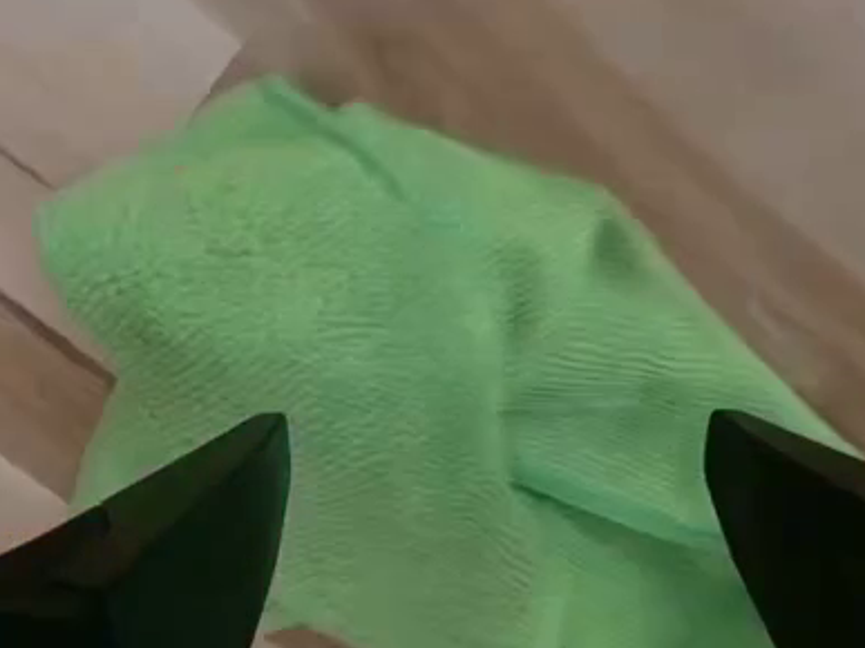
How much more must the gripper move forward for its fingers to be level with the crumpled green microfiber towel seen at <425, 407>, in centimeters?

About 5.7 cm, forward only.

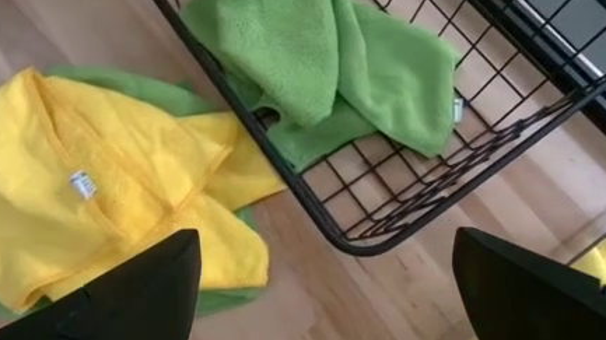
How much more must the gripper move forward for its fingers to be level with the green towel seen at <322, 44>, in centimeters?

About 25.1 cm, forward only.

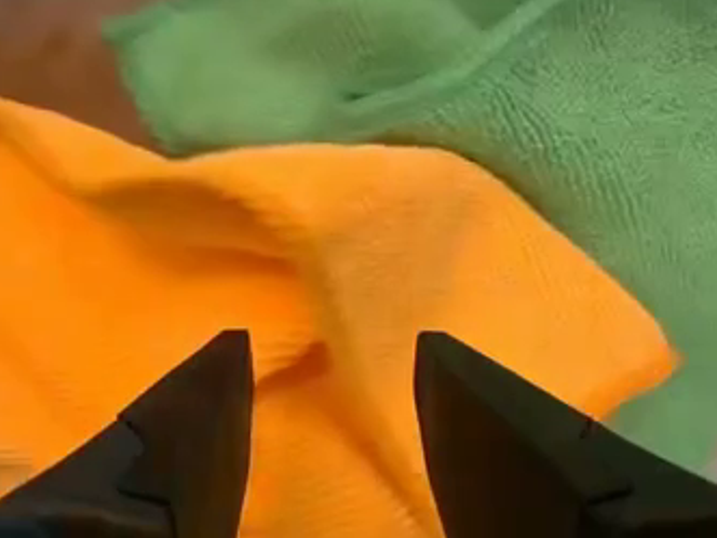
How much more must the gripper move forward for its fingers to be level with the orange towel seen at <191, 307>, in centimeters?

About 4.7 cm, forward only.

